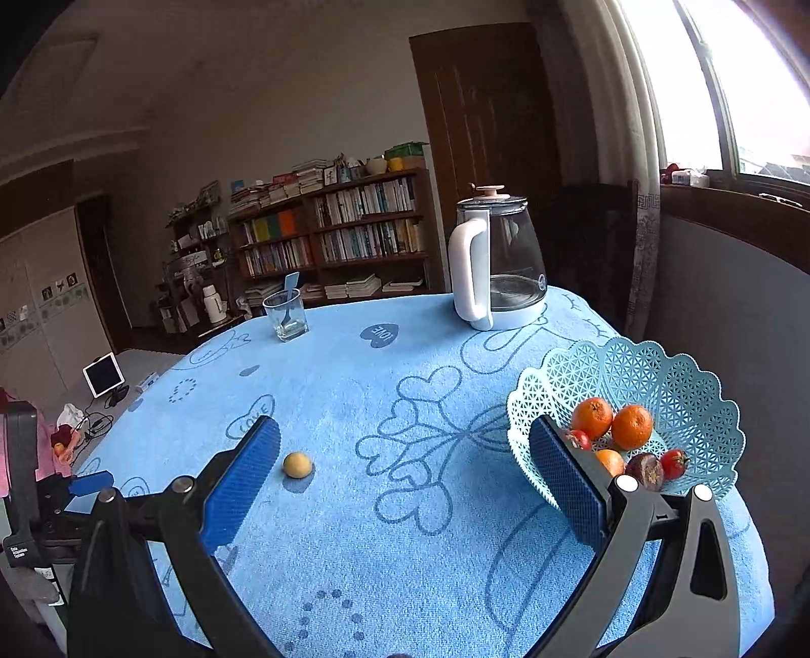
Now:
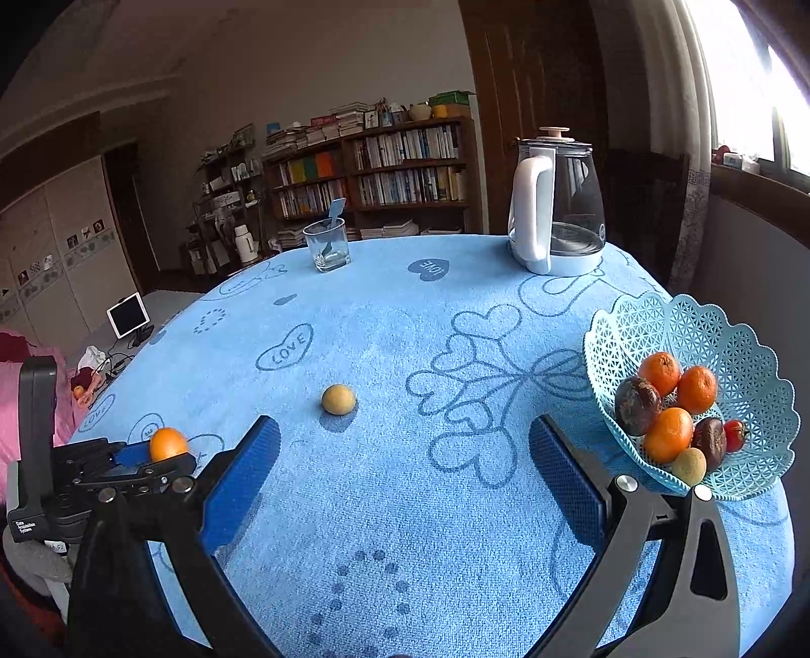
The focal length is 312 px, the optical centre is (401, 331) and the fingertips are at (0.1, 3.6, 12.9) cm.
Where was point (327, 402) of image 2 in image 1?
[288, 467]
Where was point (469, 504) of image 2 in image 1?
[410, 549]
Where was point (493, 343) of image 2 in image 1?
[434, 405]
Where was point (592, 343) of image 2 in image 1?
[518, 401]
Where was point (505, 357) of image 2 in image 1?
[444, 418]
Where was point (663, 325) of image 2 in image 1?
[599, 368]
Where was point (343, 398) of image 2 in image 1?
[302, 463]
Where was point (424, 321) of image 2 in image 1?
[373, 388]
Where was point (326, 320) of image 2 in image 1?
[286, 391]
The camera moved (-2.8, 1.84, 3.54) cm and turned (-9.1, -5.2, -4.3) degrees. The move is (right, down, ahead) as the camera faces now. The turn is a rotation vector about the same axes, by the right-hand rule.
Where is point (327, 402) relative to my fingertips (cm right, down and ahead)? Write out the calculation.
Match in image 1: (288, 467)
Lens distortion: too large to triangulate
Depth by eye ≈ 23.9 cm
Right of the camera ≈ -5.9 cm
Down from the camera ≈ 5.6 cm
From the fingertips = (right, down, depth) − fingertips = (-5.9, 5.6, 23.9) − (0.1, 3.6, 12.9) = (-6.0, 2.0, 11.0) cm
Would closing now pinch that exact spot? no
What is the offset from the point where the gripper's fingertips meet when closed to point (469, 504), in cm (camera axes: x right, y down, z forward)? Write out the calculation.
Match in image 1: (410, 549)
Lens distortion: too large to triangulate
Depth by eye ≈ 16.5 cm
Right of the camera ≈ 4.1 cm
Down from the camera ≈ 10.5 cm
From the fingertips = (right, down, depth) − fingertips = (4.1, 10.5, 16.5) − (0.1, 3.6, 12.9) = (4.0, 6.9, 3.6) cm
Would closing now pinch that exact spot? no
